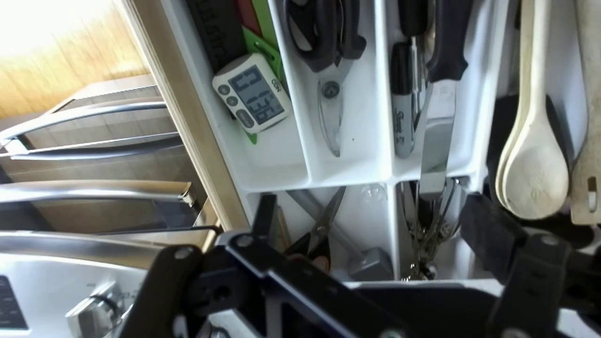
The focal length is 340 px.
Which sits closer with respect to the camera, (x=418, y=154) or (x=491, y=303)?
(x=491, y=303)

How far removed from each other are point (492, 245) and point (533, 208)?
26.4 centimetres

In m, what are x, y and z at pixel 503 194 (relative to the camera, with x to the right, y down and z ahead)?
(0.201, 0.024, 0.346)

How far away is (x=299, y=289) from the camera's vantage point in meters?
0.09

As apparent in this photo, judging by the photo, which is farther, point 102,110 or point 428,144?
point 102,110

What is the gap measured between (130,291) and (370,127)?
332 millimetres

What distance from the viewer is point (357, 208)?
1.500 feet

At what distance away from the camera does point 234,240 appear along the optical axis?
0.377 feet

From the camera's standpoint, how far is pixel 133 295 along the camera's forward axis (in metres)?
0.40

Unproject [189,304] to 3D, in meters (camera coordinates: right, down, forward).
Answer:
(-0.030, 0.036, 0.092)

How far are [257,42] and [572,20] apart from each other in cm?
27.4

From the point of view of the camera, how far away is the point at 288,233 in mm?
505

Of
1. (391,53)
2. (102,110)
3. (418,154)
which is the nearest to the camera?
(391,53)

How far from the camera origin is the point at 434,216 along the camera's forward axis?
1.399ft

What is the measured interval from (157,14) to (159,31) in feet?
0.04

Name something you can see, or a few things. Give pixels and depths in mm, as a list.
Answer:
- drawer [188, 117]: 339 mm

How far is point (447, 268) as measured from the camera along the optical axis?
1.560ft

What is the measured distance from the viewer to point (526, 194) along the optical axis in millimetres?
341
